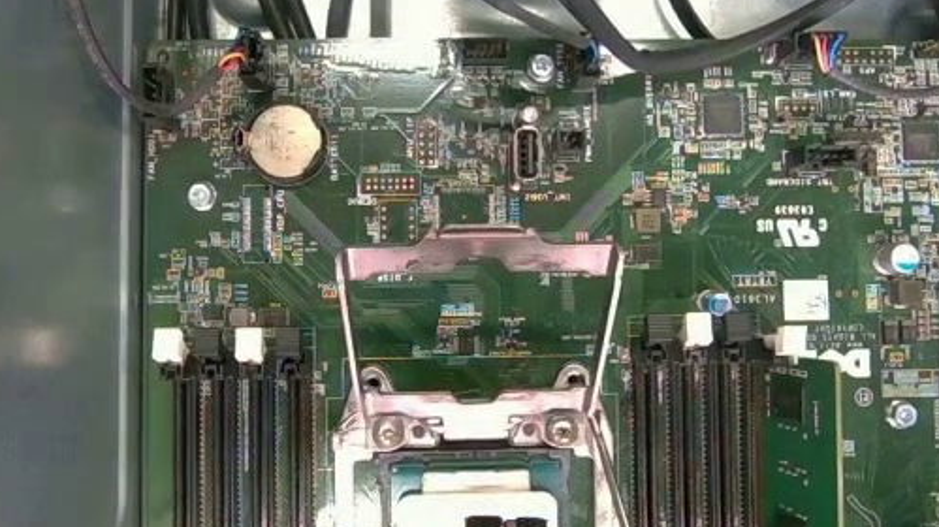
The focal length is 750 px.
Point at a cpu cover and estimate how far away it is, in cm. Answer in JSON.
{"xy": [480, 249], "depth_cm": 19.5}
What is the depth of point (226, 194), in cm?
20.6
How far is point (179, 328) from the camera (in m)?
0.20
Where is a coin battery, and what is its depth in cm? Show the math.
Position in the image: (283, 140)
Edge pixels: (254, 113), (318, 170)
Apparent size = sqrt((318 - 254)^2 + (170 - 113)^2) = 86 px
True size ≈ 2.4 cm
Depth = focal length * true size / apparent size = 750 * 2.4 / 86 = 20.9 cm
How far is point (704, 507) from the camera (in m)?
0.20
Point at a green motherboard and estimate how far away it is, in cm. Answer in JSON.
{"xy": [429, 155], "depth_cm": 20.9}
